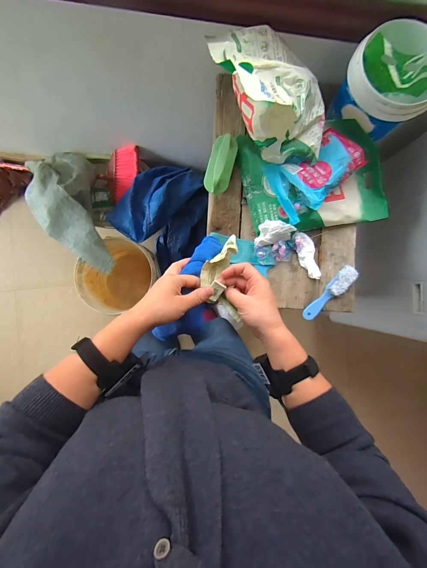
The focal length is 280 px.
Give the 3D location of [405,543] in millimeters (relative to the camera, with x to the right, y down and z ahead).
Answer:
(134, 181, 191)

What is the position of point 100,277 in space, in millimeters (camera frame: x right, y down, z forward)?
(-511, -28, 1248)

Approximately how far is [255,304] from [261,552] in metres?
0.27

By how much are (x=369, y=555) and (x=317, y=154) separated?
62.9cm

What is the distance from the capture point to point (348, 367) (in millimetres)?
1426

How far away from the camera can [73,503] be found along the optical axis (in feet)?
0.63

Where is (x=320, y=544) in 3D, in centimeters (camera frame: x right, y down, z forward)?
(7.2, 17.5, 18.5)

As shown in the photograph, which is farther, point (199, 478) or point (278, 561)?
point (199, 478)

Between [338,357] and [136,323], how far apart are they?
4.358 ft

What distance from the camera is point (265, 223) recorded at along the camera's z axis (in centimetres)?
62.3

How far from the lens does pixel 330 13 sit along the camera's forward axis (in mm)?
500

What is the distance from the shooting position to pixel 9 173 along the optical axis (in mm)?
1218

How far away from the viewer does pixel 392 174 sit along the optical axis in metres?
0.82

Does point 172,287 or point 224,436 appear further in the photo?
point 172,287

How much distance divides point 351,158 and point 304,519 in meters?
0.63

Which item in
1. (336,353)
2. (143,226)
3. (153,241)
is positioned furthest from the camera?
(336,353)

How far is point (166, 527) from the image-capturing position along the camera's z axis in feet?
0.60

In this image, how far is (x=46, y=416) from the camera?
0.984 ft

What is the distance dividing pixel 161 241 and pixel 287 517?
1158 millimetres

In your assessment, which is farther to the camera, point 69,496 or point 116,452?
point 116,452

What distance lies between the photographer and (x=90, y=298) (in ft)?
3.42

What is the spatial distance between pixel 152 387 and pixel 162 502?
0.15 m

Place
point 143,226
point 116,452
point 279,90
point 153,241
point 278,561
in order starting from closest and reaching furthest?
1. point 278,561
2. point 116,452
3. point 279,90
4. point 143,226
5. point 153,241
